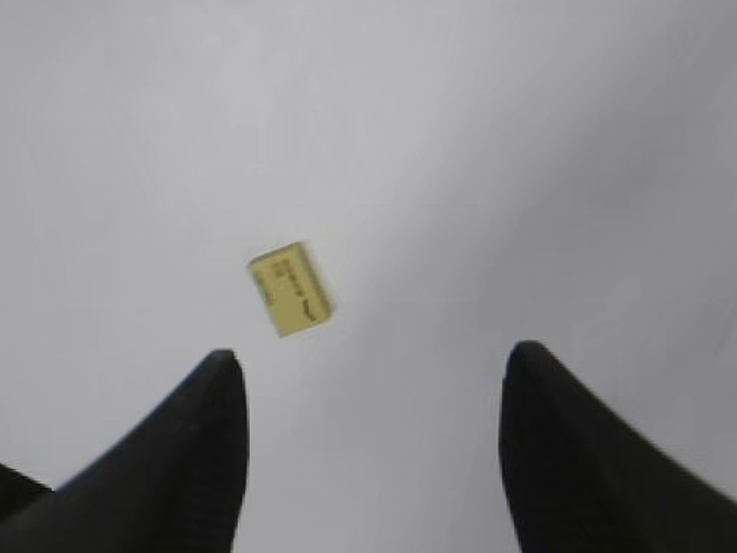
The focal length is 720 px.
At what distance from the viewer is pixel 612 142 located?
10.39 inches

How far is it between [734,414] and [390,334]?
14.4 centimetres

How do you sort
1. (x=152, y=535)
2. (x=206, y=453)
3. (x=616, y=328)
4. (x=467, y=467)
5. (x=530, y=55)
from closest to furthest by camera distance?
1. (x=152, y=535)
2. (x=206, y=453)
3. (x=530, y=55)
4. (x=616, y=328)
5. (x=467, y=467)

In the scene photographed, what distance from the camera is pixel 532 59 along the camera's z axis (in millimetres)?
256

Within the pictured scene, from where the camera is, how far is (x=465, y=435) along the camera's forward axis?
1.002ft

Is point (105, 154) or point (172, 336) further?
point (172, 336)

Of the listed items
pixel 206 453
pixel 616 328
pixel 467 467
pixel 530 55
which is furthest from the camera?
pixel 467 467

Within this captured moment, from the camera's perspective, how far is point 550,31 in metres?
0.25

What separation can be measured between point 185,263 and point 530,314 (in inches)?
5.44

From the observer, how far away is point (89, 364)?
0.30 m

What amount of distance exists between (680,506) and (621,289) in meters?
0.22

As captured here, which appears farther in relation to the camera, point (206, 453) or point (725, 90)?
point (725, 90)

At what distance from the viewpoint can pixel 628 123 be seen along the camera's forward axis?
26.1cm

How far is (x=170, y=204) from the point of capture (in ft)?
0.92

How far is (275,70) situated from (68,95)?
0.08 m

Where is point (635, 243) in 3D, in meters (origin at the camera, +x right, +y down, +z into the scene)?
(0.102, -0.013, 0.276)

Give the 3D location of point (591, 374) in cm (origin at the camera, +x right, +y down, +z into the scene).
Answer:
(9.0, 4.0, 29.4)

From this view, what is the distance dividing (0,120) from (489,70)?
182 mm

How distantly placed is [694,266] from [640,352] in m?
0.04

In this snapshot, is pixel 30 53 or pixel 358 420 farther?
pixel 358 420

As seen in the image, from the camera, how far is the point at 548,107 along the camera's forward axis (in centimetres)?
26.1

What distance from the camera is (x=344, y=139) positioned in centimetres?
26.9

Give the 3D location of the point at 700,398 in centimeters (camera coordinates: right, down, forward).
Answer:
(13.5, 4.9, 29.4)
